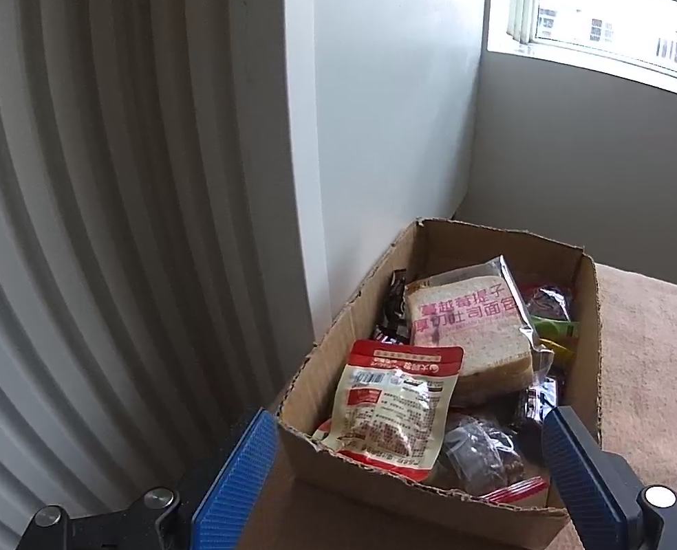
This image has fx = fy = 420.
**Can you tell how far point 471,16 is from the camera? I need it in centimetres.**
60

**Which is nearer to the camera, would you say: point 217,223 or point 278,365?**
point 217,223

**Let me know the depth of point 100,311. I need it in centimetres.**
30

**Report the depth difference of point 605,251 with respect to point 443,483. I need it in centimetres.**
58

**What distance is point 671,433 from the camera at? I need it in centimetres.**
23

